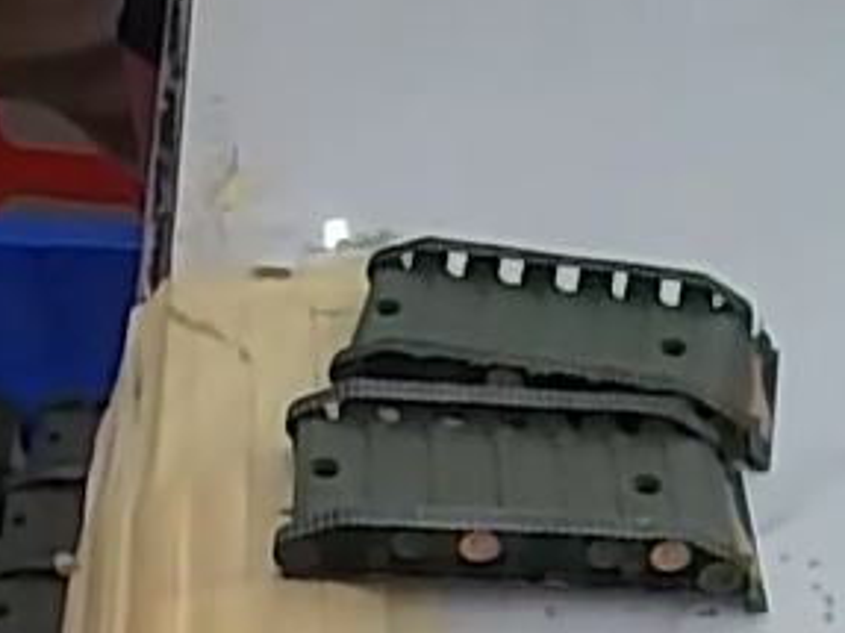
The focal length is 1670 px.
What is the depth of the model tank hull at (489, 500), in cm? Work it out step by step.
Endpoints: (290, 478), (751, 512)
Real size ≈ 9.5 cm
Size in the image = sqrt((751 - 290)^2 + (512 - 478)^2) = 462 px
Depth = focal length * real size / size in the image = 1670 * 9.5 / 462 = 34.3 cm
